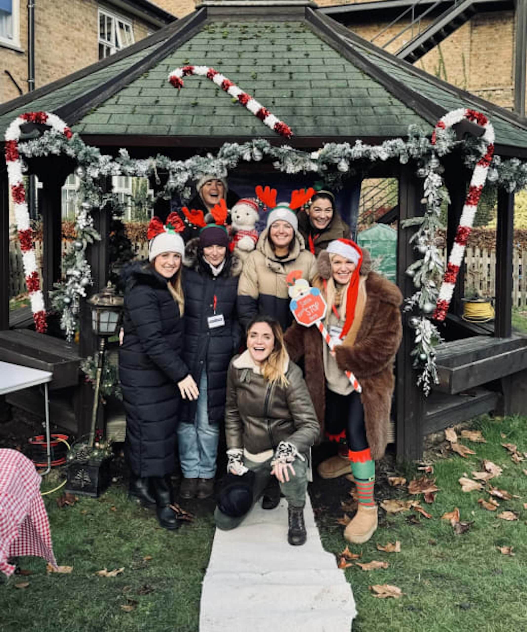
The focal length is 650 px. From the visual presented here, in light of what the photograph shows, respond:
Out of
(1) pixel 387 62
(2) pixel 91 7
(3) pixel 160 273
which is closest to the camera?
(3) pixel 160 273

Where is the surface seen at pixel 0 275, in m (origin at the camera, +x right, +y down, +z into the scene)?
(-2.57, -0.40, 6.41)

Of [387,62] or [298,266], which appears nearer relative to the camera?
[298,266]

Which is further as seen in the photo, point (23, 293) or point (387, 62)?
point (23, 293)

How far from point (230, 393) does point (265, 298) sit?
33.1 inches

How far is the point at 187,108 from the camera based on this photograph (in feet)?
18.9

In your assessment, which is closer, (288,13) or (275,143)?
(275,143)

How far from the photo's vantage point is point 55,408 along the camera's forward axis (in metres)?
6.16

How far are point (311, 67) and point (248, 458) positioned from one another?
3.97m

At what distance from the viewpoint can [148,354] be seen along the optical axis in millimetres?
4375

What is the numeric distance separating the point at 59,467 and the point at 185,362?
1820 millimetres

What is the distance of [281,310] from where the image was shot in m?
4.96

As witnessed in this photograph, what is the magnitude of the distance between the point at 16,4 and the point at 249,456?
15342mm

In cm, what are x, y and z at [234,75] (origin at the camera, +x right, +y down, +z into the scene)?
(-27, -228, 620)

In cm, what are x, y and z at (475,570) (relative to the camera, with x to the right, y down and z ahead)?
(133, 159, 409)

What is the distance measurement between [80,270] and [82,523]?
2045mm

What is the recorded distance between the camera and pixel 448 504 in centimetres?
504

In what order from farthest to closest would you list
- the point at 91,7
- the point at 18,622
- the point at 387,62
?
1. the point at 91,7
2. the point at 387,62
3. the point at 18,622

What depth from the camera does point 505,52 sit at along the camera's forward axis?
813 inches

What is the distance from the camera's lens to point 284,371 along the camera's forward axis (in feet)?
14.1

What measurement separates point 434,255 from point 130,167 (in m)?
2.58

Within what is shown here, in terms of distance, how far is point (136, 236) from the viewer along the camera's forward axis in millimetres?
17031

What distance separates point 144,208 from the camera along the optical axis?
6387 millimetres
